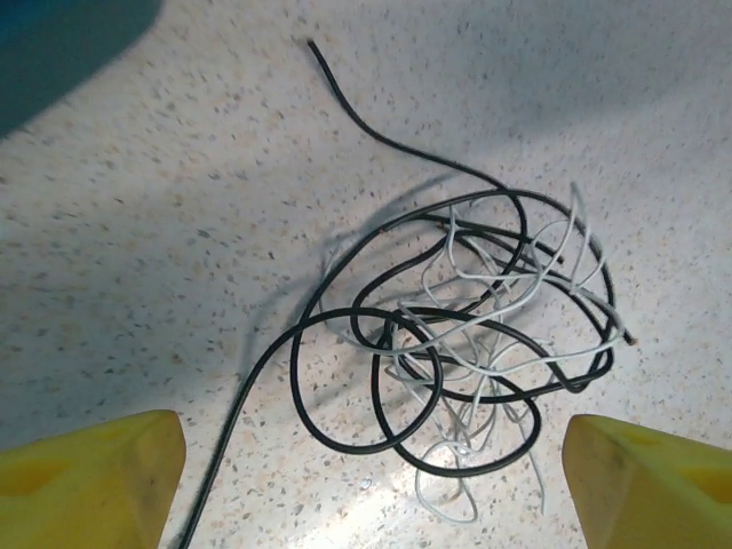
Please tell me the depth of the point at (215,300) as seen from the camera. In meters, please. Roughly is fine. 0.18 meters.
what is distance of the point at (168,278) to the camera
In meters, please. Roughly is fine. 0.18 meters.
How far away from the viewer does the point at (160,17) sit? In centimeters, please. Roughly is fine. 20 centimeters.
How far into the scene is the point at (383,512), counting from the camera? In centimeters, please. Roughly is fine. 19 centimeters.
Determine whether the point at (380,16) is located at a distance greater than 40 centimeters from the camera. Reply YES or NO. NO.
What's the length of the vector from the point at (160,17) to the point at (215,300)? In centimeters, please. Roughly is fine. 13 centimeters.
